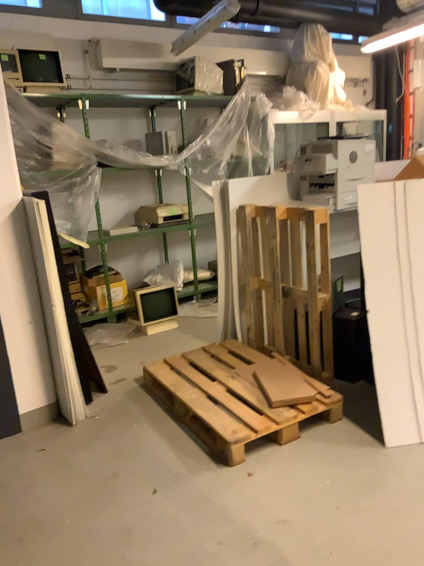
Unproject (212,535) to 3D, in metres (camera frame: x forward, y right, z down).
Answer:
(1.96, 0.00, 1.08)

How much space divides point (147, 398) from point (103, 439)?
0.50m

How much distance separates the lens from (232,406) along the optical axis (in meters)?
2.71

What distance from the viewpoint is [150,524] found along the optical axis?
2061 mm

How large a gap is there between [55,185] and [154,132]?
128 cm

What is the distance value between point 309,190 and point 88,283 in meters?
2.42

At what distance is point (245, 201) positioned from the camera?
11.9 feet

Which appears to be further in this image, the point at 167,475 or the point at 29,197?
the point at 29,197

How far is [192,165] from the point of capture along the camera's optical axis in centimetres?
471

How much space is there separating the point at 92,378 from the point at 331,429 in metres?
1.68

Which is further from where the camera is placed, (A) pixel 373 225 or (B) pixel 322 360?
(B) pixel 322 360

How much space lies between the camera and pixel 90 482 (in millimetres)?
2381

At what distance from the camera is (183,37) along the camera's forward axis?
184 inches

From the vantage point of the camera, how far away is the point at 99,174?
14.6ft

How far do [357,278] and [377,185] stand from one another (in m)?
1.48

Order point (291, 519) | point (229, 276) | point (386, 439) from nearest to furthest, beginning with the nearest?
point (291, 519) < point (386, 439) < point (229, 276)

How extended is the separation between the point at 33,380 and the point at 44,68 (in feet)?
9.49

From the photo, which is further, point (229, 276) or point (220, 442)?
point (229, 276)

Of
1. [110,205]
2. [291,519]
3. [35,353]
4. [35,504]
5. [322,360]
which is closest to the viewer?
[291,519]

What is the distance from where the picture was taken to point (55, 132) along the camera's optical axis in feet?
13.3

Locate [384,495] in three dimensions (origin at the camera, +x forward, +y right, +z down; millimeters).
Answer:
(2139, 790, 995)

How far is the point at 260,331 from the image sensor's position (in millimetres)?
3623

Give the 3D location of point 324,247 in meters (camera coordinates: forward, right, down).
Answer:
(2.99, 0.72, -0.19)
